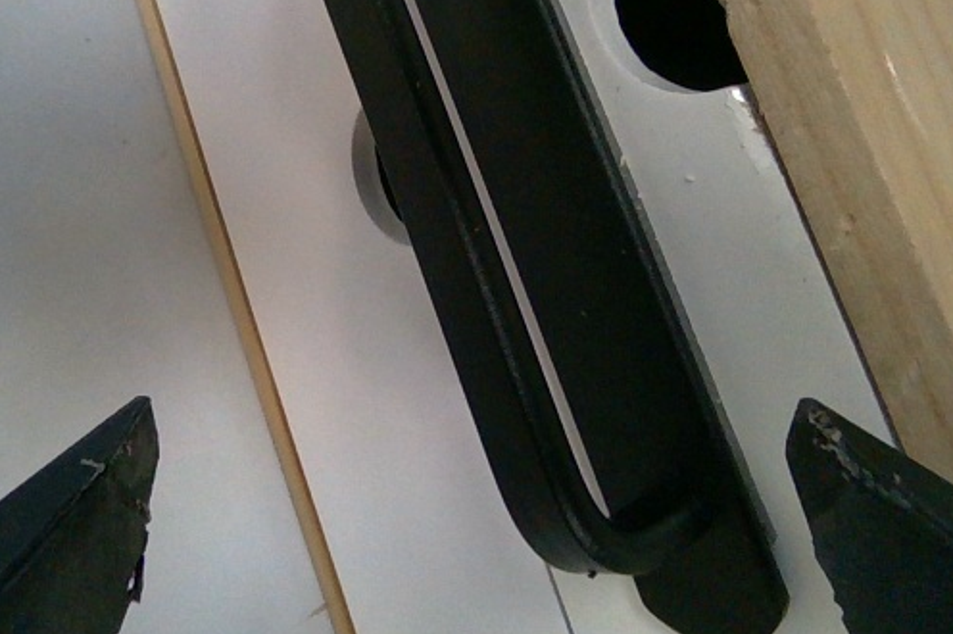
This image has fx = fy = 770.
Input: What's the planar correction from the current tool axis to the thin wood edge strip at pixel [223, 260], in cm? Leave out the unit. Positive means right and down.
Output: [-6.9, 6.9]
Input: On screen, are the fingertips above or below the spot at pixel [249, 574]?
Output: above
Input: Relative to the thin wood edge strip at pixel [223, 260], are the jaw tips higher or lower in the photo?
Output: lower
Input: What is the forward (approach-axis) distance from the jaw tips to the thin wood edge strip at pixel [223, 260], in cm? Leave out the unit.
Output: 15.5
